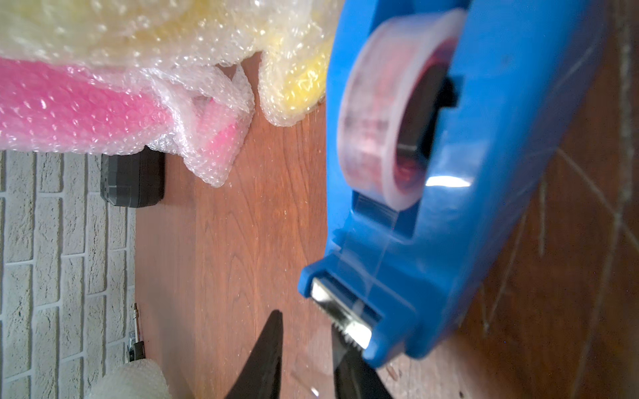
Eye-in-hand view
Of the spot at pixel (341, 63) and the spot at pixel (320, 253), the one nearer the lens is the spot at pixel (341, 63).
